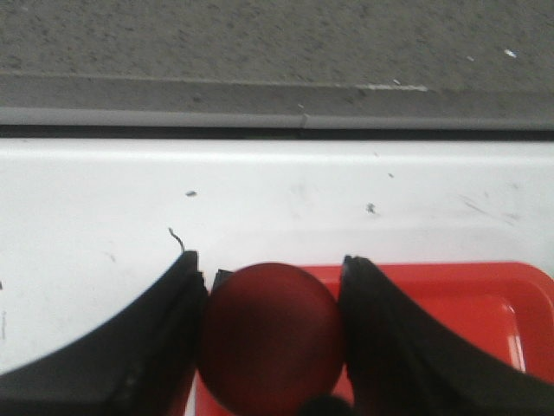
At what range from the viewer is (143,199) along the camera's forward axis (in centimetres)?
33.0

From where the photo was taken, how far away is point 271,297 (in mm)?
108

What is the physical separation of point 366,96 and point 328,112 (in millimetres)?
31

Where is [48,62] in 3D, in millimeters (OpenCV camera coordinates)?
(-136, -75, 254)

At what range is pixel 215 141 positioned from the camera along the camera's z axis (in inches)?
13.91

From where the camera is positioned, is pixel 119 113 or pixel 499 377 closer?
pixel 499 377

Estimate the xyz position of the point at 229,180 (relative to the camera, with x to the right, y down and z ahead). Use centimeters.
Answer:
(-3.9, -0.6, 34.2)

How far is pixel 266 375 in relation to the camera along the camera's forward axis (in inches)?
3.98

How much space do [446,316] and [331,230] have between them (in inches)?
4.17

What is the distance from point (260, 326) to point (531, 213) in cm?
33.5

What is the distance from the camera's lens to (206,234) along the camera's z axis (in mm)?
326

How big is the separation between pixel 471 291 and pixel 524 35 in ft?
0.612

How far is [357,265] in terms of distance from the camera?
0.360 ft

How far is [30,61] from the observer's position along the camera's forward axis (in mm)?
254

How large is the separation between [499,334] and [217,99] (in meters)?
0.270

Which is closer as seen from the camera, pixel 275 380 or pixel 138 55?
pixel 275 380

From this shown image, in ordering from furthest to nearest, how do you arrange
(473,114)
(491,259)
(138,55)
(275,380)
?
(491,259) > (473,114) > (138,55) > (275,380)

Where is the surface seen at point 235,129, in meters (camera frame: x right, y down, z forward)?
(-0.036, -0.050, 0.358)

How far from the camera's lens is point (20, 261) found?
30.6cm

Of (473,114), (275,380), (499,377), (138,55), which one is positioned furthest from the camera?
(473,114)

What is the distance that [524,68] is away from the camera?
29.2cm

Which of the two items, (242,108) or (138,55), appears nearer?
(138,55)

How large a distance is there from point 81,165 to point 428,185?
28.2 centimetres
